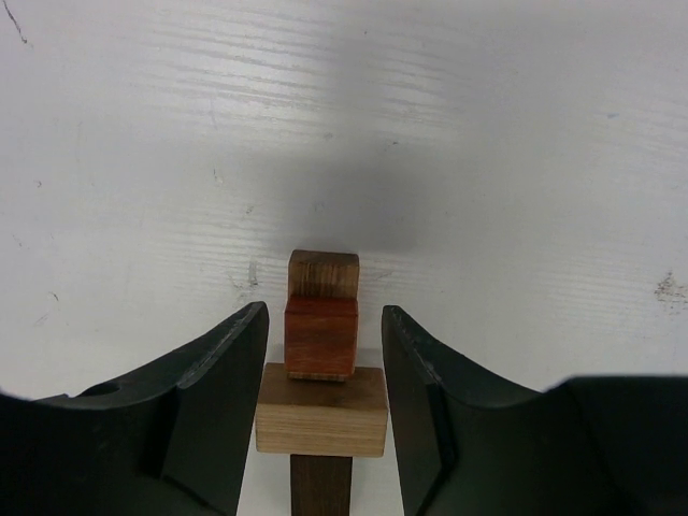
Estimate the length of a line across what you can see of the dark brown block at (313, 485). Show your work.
True span: about 2.9 cm
Edge pixels: (290, 485), (350, 485)
Span in the image = 350 - 290 = 60 px
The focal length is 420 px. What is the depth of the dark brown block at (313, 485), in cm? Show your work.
Depth = focal length * true span / span in the image = 420 * 2.9 / 60 = 20.3 cm
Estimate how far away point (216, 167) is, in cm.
17.4
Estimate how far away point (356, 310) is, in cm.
17.1
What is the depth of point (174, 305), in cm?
19.9
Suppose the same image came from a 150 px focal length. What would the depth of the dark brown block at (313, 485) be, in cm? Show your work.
Depth = focal length * true span / span in the image = 150 * 2.9 / 60 = 7.2 cm
